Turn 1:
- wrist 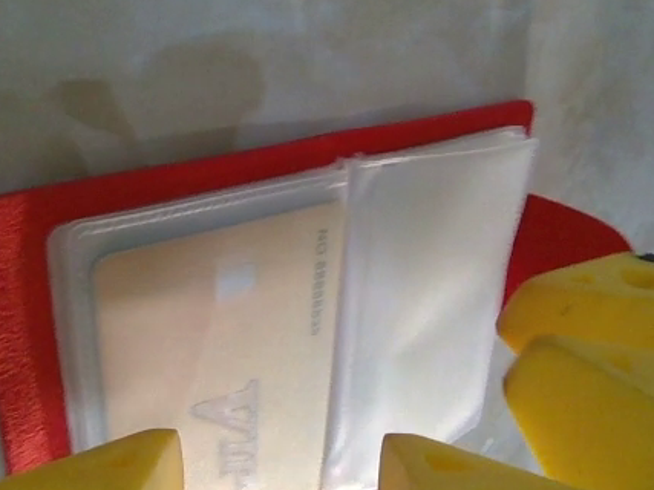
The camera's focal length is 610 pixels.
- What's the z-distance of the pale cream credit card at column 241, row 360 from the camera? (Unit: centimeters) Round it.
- 12 cm
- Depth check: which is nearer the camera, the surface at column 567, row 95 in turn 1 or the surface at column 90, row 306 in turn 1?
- the surface at column 90, row 306 in turn 1
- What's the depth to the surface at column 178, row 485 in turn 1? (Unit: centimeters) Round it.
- 9 cm
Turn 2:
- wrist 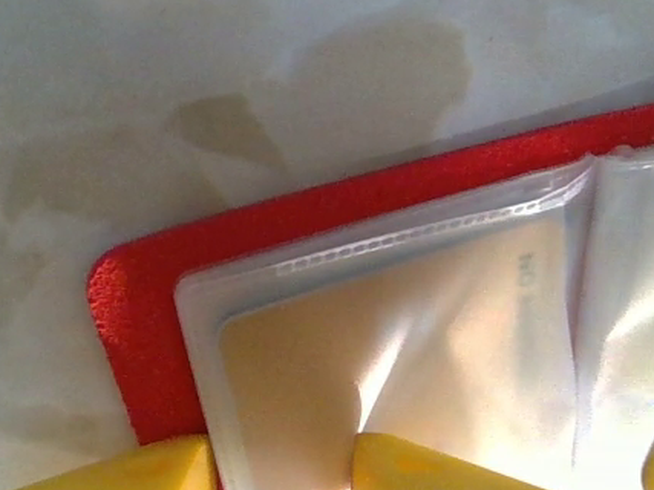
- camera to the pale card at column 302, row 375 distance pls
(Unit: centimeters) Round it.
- 9 cm
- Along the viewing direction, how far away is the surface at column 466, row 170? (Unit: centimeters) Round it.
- 9 cm
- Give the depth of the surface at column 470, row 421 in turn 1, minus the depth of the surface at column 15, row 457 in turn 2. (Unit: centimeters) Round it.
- 13 cm
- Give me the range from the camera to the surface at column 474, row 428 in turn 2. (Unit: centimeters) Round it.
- 10 cm
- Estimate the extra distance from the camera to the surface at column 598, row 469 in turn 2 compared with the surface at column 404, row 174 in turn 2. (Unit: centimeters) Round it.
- 3 cm
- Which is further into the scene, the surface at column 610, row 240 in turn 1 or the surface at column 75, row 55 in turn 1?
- the surface at column 610, row 240 in turn 1
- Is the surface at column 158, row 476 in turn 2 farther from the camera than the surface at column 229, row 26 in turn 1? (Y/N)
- N
